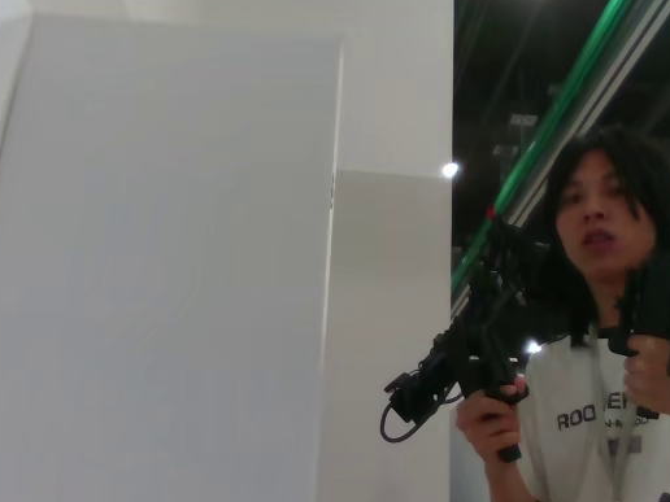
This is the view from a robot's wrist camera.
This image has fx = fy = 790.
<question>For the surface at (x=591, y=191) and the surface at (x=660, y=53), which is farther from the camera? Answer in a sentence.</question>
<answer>The surface at (x=660, y=53) is more distant.</answer>
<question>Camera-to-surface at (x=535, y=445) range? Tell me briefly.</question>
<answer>Roughly 1134 mm from the viewpoint.</answer>
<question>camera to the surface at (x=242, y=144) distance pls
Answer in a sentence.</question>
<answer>I'd say 948 mm.</answer>
